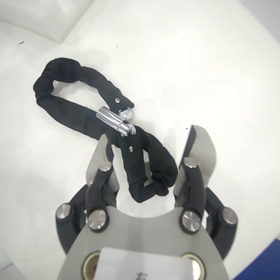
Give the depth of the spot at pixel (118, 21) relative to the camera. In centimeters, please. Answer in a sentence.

It's about 19.3 centimeters away.

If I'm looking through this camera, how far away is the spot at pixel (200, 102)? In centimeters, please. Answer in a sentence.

The spot at pixel (200, 102) sits about 18.6 centimeters away.

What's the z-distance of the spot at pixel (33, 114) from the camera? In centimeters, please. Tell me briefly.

18.3 centimeters from the camera.

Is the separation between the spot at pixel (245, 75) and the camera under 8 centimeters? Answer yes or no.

no

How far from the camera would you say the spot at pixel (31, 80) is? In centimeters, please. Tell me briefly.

Close to 18.6 centimeters.

